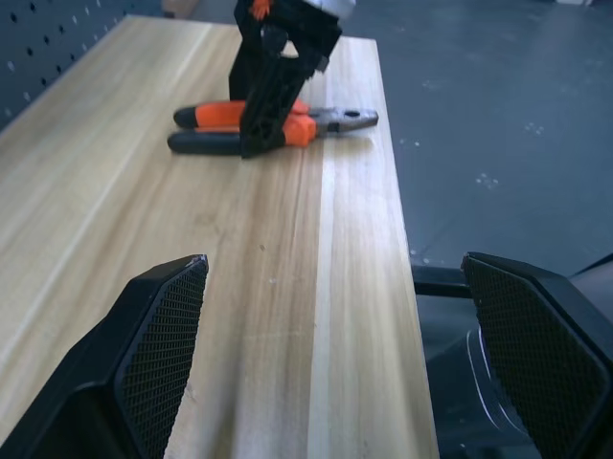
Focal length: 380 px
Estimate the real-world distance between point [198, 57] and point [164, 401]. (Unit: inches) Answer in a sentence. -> The straight-line distance between point [198, 57] and point [164, 401] is 15.0in.
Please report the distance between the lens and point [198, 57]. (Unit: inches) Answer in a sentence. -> Along the camera's viewing axis, point [198, 57] is 15.0in out.
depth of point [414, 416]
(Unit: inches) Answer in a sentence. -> The picture puts point [414, 416] at a depth of 6.5in.
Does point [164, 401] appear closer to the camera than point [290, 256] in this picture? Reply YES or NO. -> YES
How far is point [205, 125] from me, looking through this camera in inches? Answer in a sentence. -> The camera sees point [205, 125] at a depth of 11.1in.
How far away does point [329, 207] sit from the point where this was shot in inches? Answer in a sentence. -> From the viewpoint of this photo, point [329, 207] is 9.6in away.
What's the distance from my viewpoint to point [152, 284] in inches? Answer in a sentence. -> Point [152, 284] lies at roughly 3.0in from the camera.
